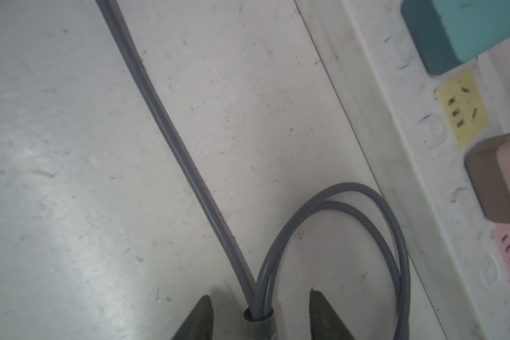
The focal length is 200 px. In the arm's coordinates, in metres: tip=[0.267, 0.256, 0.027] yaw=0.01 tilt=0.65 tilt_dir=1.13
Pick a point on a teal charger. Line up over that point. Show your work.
Teal charger: at (454, 27)
Where the gripper would land: (255, 304)
Offset right in the picture ≈ 0.080 m
Offset up in the picture ≈ 0.120 m
Picture right, in the arm's axes = (cos(yaw), sin(yaw)) = (cos(0.01), sin(0.01)) = (1.000, 0.010)
Picture up, in the arm's axes = (-sin(yaw), cos(yaw)) = (-0.010, 1.000)
Move = offset right × picture right + offset up × picture up = 0.080 × (1.000, 0.010) + 0.120 × (-0.010, 1.000) = (0.079, 0.121) m
Target = tip + move = (0.267, 0.256) + (0.079, 0.121) = (0.346, 0.377) m
Distance to move = √(0.079² + 0.121²) = 0.145 m
Lined up before the move (within 0.02 m)? 0.145 ≥ 0.02, so no
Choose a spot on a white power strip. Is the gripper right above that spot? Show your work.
White power strip: at (385, 88)
Where the gripper would land: (255, 304)
Offset right in the picture ≈ 0.061 m
Offset up in the picture ≈ 0.099 m
Picture right, in the arm's axes = (cos(yaw), sin(yaw)) = (cos(0.01), sin(0.01)) = (1.000, 0.010)
Picture up, in the arm's axes = (-sin(yaw), cos(yaw)) = (-0.010, 1.000)
Move = offset right × picture right + offset up × picture up = 0.061 × (1.000, 0.010) + 0.099 × (-0.010, 1.000) = (0.060, 0.100) m
Target = tip + move = (0.267, 0.256) + (0.060, 0.100) = (0.327, 0.356) m
Distance to move = √(0.060² + 0.100²) = 0.117 m
Lined up (within 0.02 m)? 0.117 ≥ 0.02, so no
